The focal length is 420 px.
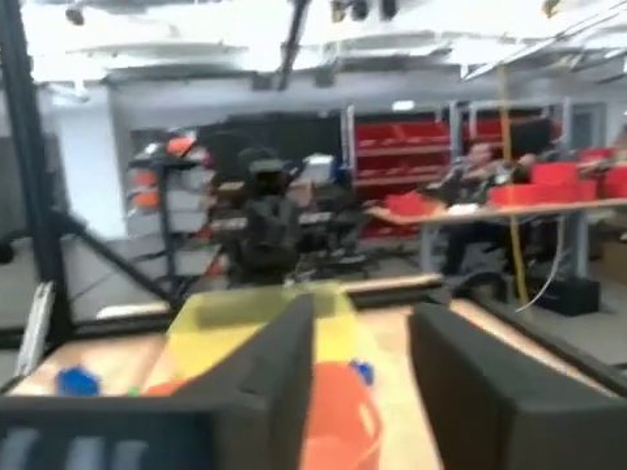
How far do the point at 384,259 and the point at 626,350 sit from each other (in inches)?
76.81

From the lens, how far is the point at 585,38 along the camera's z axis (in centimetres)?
450.3

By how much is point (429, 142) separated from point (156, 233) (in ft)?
8.842

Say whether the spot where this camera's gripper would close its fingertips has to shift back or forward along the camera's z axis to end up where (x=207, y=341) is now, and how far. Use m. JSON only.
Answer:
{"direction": "forward", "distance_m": 0.443}

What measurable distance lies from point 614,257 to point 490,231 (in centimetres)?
120.5

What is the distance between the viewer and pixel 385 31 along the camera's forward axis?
426.8 cm

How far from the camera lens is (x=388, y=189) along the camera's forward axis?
13.030 ft

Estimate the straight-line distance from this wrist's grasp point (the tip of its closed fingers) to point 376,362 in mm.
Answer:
492

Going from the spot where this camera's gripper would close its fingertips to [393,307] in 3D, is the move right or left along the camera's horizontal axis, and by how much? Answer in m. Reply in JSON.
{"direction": "right", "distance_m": 0.136}

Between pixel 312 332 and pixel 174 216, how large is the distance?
9.553ft

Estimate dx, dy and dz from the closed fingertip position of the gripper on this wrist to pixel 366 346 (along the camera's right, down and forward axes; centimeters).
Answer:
(6.6, 14.5, 51.0)

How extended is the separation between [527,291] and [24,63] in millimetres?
3158

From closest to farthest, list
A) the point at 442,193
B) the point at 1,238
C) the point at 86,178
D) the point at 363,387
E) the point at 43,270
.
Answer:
the point at 363,387
the point at 43,270
the point at 1,238
the point at 442,193
the point at 86,178

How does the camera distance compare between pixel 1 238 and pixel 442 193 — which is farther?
pixel 442 193

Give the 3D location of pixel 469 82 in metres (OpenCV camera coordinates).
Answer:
(1.774, -1.730, 4.782)

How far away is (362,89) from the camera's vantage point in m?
4.757

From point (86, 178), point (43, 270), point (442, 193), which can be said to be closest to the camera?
point (43, 270)

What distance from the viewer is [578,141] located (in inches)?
183.02

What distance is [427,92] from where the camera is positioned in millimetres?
4791

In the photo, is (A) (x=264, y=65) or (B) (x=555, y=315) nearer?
(B) (x=555, y=315)

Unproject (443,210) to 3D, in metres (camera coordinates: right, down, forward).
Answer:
(0.837, -0.156, 2.721)

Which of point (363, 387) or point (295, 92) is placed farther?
point (295, 92)

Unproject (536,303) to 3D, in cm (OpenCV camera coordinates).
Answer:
(156.3, 48.1, 294.1)

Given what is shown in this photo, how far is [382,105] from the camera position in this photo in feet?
15.739

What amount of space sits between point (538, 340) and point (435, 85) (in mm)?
4725

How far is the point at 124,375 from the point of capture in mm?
584

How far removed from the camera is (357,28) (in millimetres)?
4276
